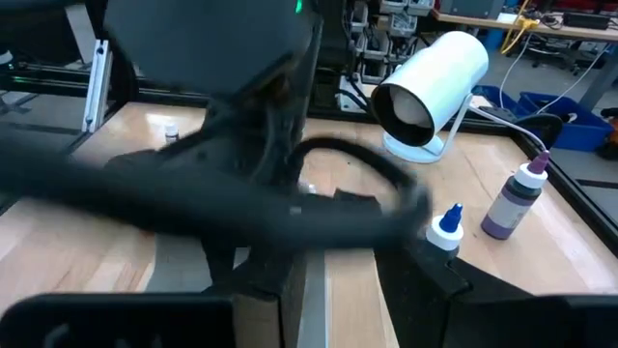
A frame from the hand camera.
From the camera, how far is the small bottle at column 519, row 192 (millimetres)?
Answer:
Somewhere near 337 mm.
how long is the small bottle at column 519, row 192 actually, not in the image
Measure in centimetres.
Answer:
Roughly 11.4 cm.
